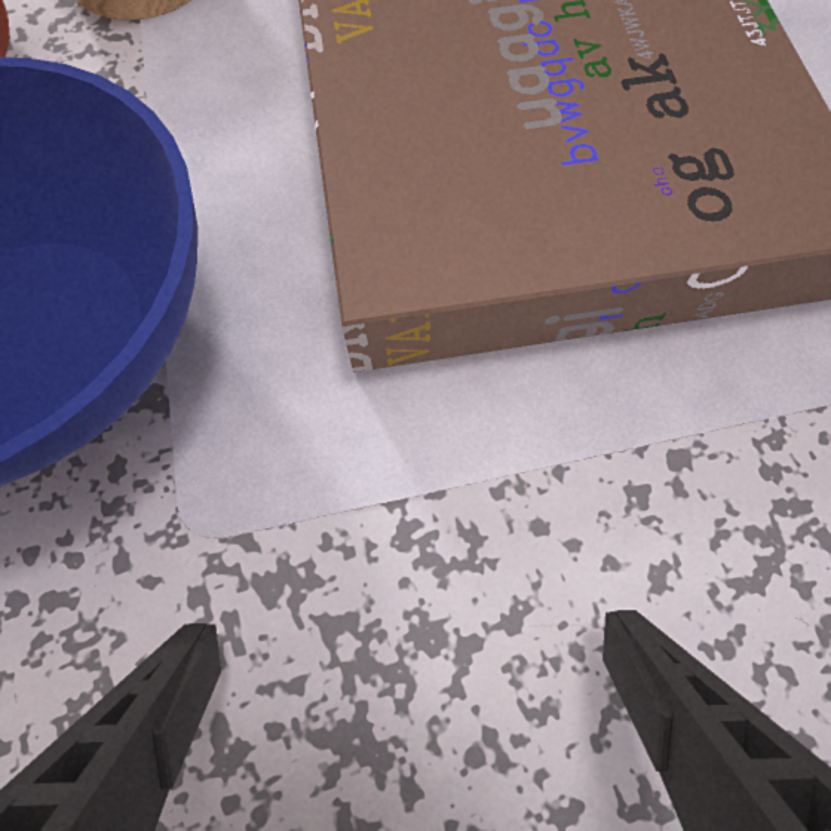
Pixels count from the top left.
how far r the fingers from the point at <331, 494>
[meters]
0.040 m.
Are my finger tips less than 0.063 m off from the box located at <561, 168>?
No.
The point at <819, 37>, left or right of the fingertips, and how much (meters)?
Right 0.131 m.
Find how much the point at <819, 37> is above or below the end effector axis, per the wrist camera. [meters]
Up 0.137 m.
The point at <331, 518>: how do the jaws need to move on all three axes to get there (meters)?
Left 0.018 m / up 0.014 m / forward 0.027 m.
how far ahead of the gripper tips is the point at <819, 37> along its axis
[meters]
0.116 m.
